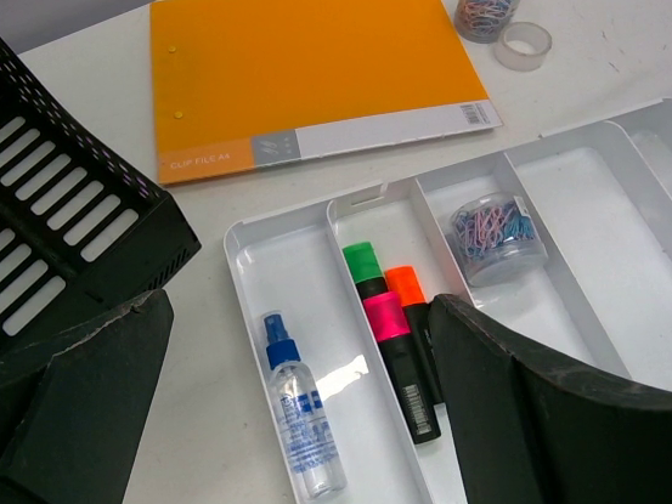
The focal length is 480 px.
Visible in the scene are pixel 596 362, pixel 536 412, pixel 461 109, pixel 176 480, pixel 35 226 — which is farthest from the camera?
pixel 461 109

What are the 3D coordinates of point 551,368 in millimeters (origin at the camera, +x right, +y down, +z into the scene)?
(38, 21, 86)

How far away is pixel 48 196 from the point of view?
0.416 meters

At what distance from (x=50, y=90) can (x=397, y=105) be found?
1.148ft

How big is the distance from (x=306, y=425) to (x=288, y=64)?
1.126 ft

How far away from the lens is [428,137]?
17.16 inches

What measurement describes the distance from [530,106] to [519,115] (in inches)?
0.68

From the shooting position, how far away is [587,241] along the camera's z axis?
1.334 feet

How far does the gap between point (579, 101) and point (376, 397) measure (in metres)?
0.349

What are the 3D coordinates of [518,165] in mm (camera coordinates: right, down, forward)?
(163, -77, 433)

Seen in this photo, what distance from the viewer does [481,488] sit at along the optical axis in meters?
0.106

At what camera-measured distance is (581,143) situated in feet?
1.429

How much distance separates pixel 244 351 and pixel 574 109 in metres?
0.383

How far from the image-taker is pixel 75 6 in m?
0.489

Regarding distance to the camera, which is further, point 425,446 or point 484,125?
point 484,125

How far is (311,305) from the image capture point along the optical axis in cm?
38.2

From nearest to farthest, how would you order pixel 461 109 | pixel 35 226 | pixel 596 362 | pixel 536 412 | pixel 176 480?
pixel 536 412 → pixel 176 480 → pixel 596 362 → pixel 35 226 → pixel 461 109

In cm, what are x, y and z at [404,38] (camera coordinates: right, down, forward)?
(7.1, -22.2, 49.6)

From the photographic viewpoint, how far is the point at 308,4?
51.5 centimetres

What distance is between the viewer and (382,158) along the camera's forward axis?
44.1cm

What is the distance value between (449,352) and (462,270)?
0.263 m

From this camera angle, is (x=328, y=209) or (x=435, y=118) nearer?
(x=328, y=209)

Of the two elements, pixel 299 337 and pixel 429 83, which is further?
pixel 429 83
